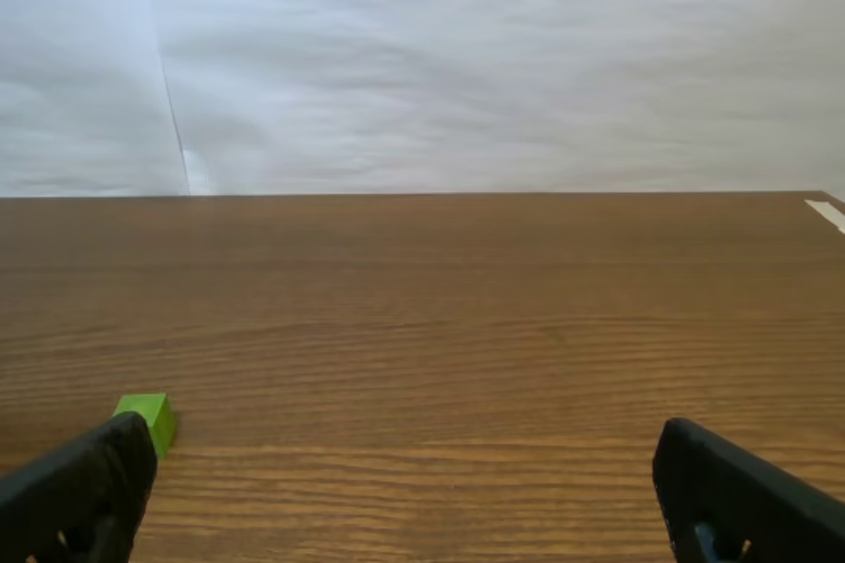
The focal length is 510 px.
The left-right offset of the small green hard-edged cube with respect to the end effector is 14.8 cm left.
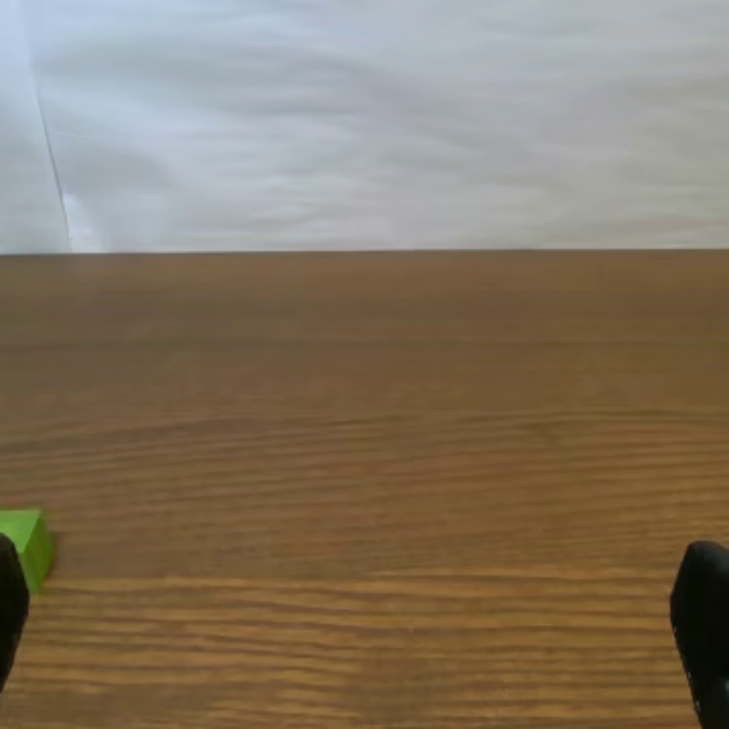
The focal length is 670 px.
The left-right offset of the small green hard-edged cube with respect to the end effector is 14.6 cm left.
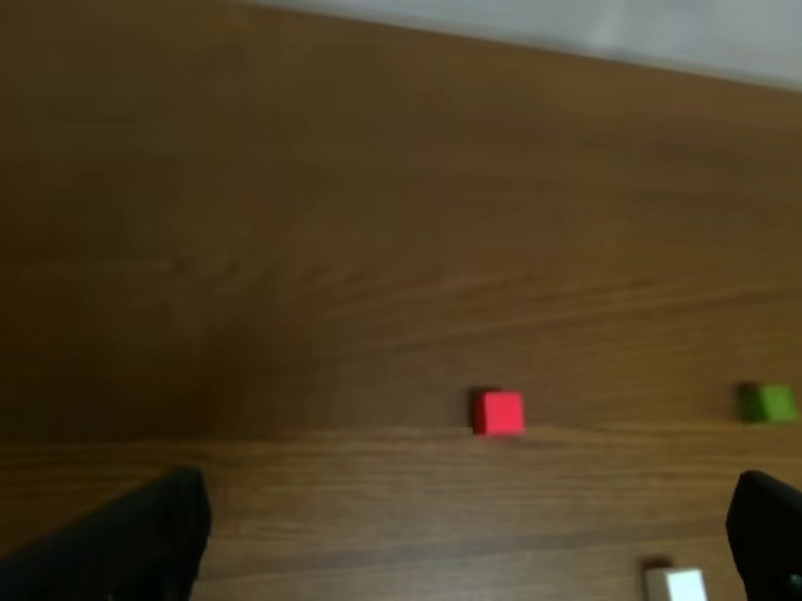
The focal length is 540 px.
The left-right offset of the green cube at (x=767, y=408) with respect to the end effector is 23.2 cm right.
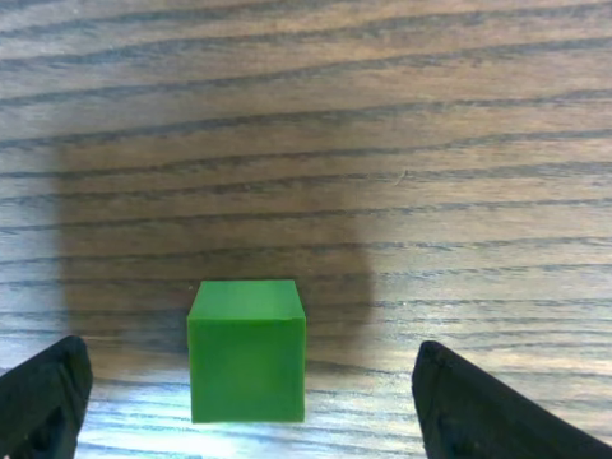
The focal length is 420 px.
The left-right offset of the small green hard-edged cube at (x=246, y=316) with respect to the end effector is 0.1 cm left.
